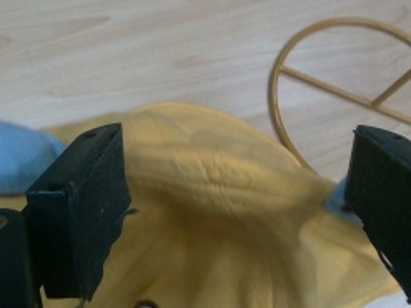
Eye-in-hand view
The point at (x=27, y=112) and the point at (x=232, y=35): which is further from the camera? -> the point at (x=232, y=35)
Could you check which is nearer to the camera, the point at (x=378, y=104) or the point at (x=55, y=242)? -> the point at (x=55, y=242)
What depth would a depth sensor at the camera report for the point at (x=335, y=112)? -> 270 mm
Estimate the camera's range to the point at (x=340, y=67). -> 283 mm
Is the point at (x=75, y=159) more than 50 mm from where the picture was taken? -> yes
